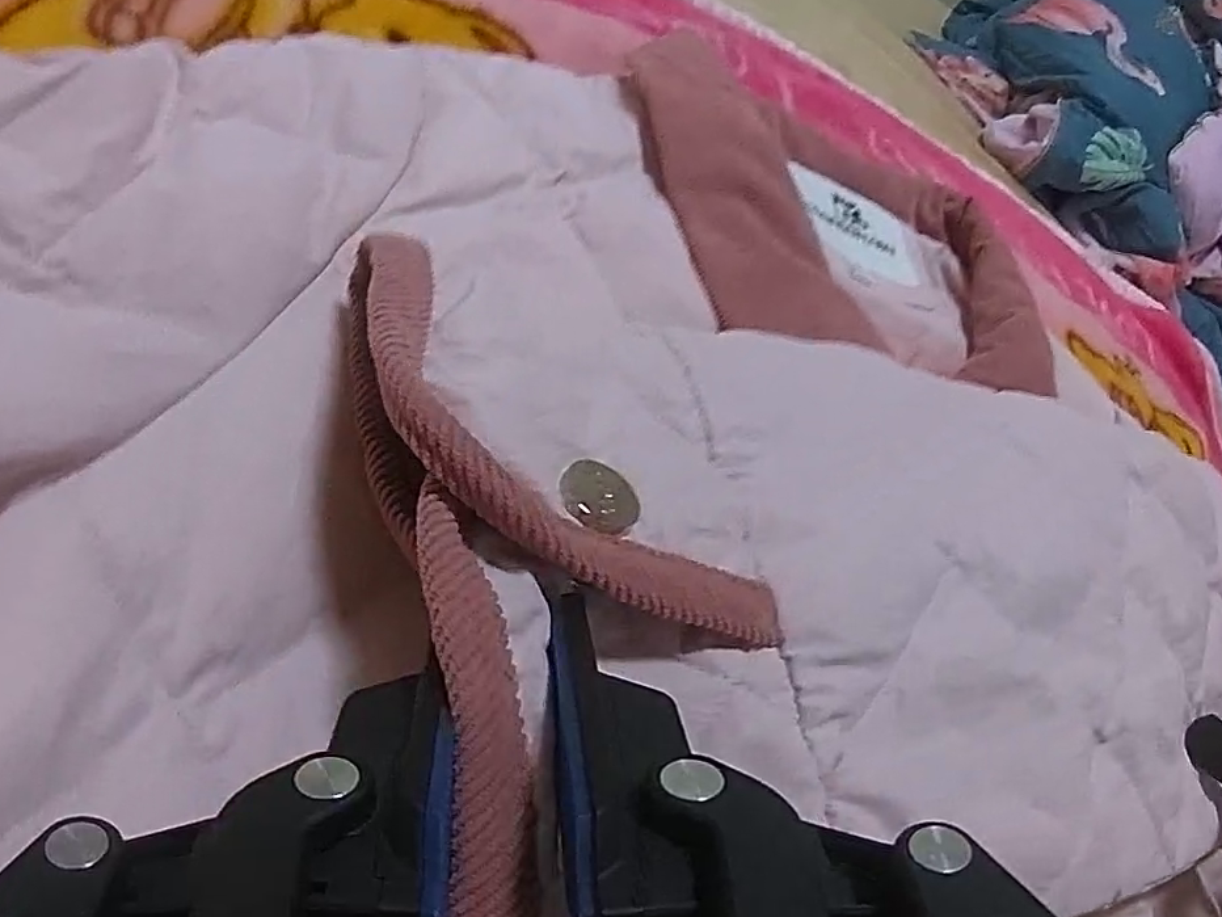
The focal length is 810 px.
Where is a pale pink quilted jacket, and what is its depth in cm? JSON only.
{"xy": [28, 427], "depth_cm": 12.1}
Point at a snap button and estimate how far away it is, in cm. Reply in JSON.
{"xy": [595, 491], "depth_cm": 13.6}
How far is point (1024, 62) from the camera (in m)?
0.739
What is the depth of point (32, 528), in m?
0.117
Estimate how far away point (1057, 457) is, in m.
0.221
